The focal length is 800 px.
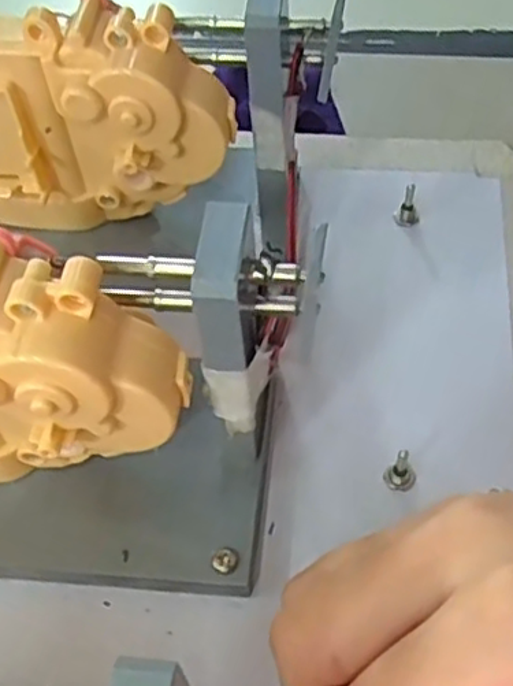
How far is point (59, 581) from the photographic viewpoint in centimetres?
21.4

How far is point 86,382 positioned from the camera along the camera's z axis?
16.8 cm

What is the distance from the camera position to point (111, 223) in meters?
0.281

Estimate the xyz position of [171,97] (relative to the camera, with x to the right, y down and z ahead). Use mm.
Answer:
(-24, -68, 224)

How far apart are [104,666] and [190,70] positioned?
16.6 cm

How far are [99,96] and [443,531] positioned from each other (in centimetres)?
14.9

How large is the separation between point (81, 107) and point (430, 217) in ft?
0.422

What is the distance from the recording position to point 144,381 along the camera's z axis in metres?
0.178

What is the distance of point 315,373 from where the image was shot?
9.96 inches

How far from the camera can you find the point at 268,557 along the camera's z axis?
0.216m

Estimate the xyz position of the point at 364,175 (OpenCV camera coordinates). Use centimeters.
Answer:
(4.1, -6.3, 30.0)

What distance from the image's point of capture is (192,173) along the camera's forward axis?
9.78 inches

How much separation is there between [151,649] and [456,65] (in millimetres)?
378

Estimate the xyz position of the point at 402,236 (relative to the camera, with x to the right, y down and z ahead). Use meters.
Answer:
(0.052, -0.038, 0.283)

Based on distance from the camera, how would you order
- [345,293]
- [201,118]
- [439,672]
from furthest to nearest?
1. [345,293]
2. [201,118]
3. [439,672]

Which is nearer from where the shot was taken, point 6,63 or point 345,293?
point 6,63

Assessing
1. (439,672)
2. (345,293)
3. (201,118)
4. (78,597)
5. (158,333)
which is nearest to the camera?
(439,672)

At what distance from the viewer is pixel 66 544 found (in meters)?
0.215

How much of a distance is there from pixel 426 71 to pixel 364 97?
4.2 cm

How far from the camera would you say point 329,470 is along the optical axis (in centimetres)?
23.2

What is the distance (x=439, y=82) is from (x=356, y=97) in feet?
0.169

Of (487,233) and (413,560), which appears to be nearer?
(413,560)

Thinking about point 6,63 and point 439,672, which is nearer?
point 439,672
